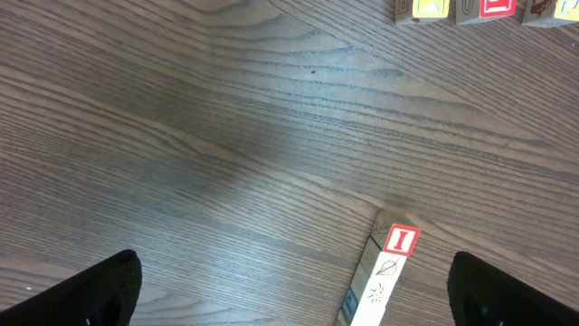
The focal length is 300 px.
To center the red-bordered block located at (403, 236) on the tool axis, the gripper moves 4 inches right and 4 inches down.
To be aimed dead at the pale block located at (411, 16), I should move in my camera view up.
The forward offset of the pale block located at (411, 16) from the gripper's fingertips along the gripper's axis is 7 inches.
